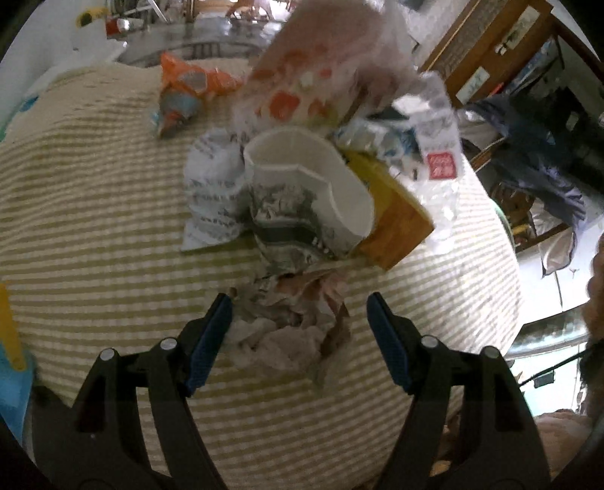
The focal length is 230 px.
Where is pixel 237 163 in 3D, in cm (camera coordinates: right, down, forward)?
(-3.8, -4.4, 13.2)

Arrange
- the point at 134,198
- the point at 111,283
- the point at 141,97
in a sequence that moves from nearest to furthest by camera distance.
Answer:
the point at 111,283
the point at 134,198
the point at 141,97

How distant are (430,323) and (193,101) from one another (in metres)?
0.31

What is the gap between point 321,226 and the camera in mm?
139

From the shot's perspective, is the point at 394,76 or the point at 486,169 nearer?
the point at 394,76

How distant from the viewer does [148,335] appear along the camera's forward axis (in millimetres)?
123

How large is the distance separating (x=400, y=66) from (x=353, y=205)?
0.252 ft

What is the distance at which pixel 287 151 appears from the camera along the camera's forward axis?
122 mm

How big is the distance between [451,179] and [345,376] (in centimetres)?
17.4

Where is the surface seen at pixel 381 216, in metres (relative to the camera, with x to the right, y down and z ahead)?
(0.058, -0.014, 0.161)

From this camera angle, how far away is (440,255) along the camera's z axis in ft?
0.75

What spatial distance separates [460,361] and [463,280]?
0.697ft

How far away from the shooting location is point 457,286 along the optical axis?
0.22m

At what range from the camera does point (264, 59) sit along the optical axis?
0.10 metres

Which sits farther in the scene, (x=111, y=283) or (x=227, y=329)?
(x=111, y=283)

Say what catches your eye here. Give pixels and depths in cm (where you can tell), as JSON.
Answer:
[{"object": "orange wrapper", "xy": [189, 85], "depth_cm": 15.7}, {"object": "yellow-orange box", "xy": [394, 222], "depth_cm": 15.9}, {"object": "crushed paper cup", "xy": [305, 196], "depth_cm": 13.4}, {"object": "crumpled paper wad", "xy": [291, 332]}, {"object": "striped tablecloth", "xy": [94, 234]}, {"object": "red label", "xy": [439, 158], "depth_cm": 14.5}]

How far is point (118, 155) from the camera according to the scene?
0.16 metres

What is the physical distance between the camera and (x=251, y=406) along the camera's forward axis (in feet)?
0.41
